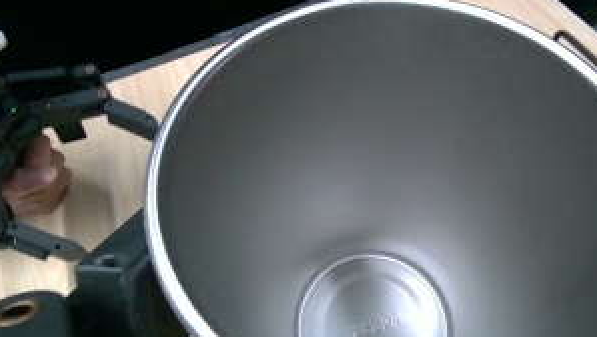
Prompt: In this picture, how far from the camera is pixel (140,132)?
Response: approximately 32.4 cm

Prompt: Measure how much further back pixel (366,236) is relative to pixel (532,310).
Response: approximately 4.0 cm

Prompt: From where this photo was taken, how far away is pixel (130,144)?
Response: approximately 41.4 cm

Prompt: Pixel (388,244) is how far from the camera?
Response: approximately 12.2 cm

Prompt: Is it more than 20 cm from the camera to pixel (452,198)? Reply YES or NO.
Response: NO

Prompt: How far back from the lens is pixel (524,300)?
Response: approximately 8.5 cm

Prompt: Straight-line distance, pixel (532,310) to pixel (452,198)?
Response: approximately 3.2 cm

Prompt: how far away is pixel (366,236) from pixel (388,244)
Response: approximately 0.7 cm

